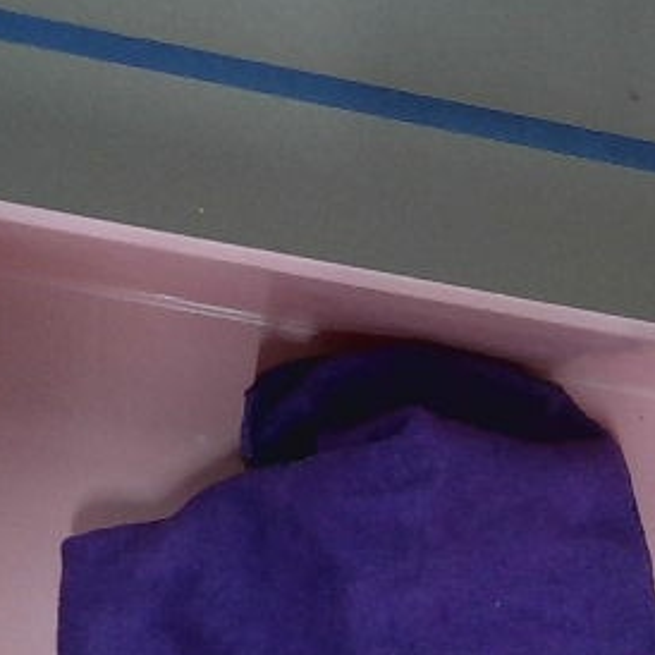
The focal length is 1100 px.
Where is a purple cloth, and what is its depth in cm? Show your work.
Pixel: (409, 608)
Edges: (65, 571), (649, 571)
Apparent span = 649 - 65 = 584 px
Physical span ≈ 17.4 cm
Depth = focal length * physical span / apparent span = 1100 * 17.4 / 584 = 32.8 cm
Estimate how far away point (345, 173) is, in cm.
36.4
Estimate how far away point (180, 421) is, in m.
0.346
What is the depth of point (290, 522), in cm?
31.0
